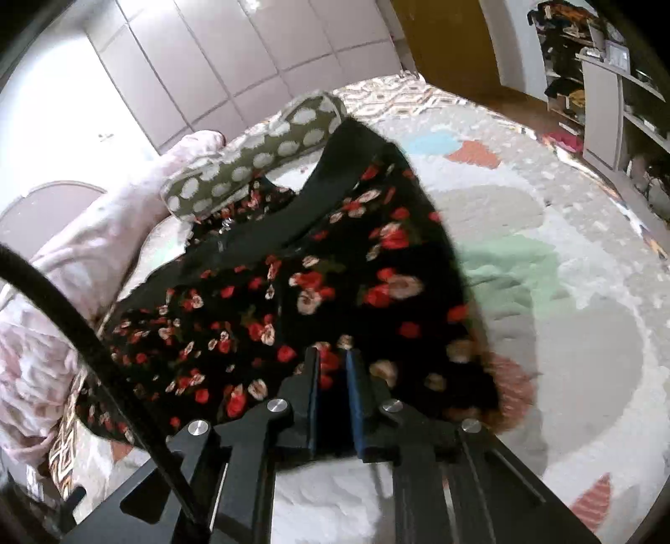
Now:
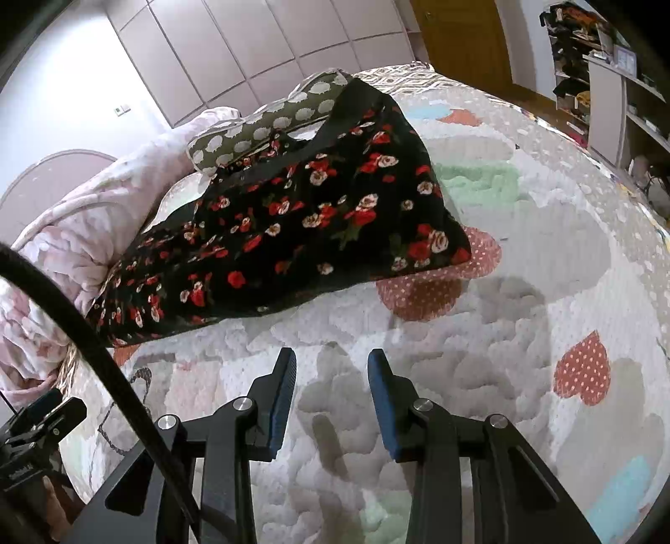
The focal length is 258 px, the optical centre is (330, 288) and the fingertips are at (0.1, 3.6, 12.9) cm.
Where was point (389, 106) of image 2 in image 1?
[398, 167]
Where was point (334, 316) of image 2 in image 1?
[340, 479]
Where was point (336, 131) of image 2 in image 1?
[327, 194]
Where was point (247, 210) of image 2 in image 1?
[223, 323]
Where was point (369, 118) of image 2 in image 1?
[371, 180]
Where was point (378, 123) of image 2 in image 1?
[385, 197]
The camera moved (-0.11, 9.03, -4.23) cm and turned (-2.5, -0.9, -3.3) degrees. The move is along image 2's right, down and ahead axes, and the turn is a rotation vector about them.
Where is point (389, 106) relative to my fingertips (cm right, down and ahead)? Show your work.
Same point in image 1: (398, 167)
Lens distortion: too large to triangulate
Depth: about 21.0 cm
Right of the camera: about 6.0 cm
Down from the camera: about -18.7 cm
From the fingertips = (right, down, depth) - fingertips = (6.0, -18.7, 21.0) - (0.1, 3.6, 12.9) = (5.9, -22.3, 8.1) cm
Between the fingers? no
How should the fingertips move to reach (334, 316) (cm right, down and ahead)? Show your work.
Same point in image 1: (340, 479)
Lens distortion: too large to triangulate
Depth: about 17.2 cm
Right of the camera = (x - centre x) * depth / focal length = (334 - 330) * 17.2 / 258 = 0.3 cm
Down from the camera = (y - centre y) * depth / focal length = (316 - 288) * 17.2 / 258 = 1.9 cm
From the fingertips = (right, down, depth) - fingertips = (0.3, 1.9, 17.2) - (0.1, 3.6, 12.9) = (0.2, -1.7, 4.3) cm
Between the fingers? no
